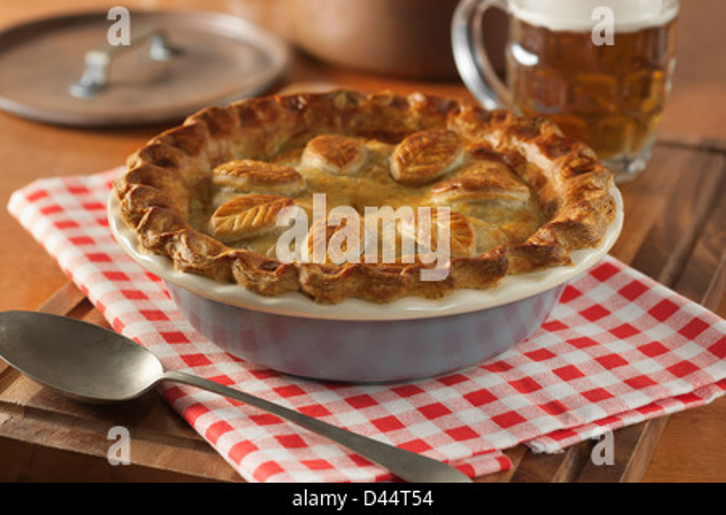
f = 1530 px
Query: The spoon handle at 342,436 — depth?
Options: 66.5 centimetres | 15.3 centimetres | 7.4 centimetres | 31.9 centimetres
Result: 66.5 centimetres
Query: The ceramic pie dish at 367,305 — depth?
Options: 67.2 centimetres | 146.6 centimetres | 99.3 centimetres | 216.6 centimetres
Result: 67.2 centimetres
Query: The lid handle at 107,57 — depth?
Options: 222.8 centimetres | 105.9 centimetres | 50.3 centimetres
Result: 105.9 centimetres
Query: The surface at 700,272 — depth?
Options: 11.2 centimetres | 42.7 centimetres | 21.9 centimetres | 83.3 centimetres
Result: 83.3 centimetres
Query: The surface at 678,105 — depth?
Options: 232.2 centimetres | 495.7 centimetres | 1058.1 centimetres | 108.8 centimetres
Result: 108.8 centimetres
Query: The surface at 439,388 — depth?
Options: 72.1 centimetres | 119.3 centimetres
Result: 72.1 centimetres
